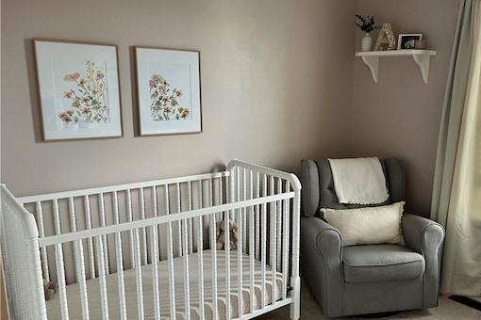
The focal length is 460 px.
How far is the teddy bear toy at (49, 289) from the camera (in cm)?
243.8
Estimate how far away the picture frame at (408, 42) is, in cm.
335.2
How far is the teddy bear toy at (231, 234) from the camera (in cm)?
314.6
